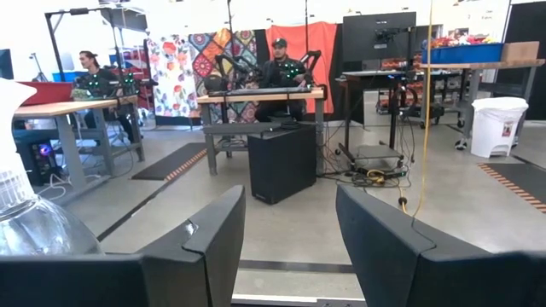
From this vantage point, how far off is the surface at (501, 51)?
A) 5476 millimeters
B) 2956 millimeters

B

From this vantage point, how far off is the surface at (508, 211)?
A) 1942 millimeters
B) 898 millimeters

A

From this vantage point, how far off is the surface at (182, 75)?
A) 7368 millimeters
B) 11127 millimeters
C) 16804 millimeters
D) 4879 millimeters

D

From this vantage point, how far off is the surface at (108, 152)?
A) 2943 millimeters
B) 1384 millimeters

A

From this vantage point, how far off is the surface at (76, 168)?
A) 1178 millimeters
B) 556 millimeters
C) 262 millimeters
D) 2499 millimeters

D

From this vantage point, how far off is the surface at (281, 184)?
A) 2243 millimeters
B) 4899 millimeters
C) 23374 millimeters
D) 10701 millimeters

A

